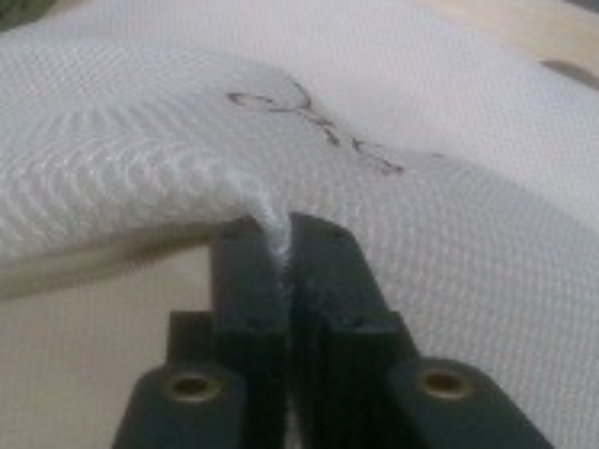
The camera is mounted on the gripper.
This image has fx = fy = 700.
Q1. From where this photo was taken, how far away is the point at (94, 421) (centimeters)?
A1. roughly 25.1cm

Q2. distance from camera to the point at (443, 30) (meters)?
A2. roughly 0.424m

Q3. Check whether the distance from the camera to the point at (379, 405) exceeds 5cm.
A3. yes

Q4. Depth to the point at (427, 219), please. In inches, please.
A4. roughly 6.4in

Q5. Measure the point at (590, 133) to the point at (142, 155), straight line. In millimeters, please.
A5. roughly 348mm

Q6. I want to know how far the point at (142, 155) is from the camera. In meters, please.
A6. roughly 0.099m

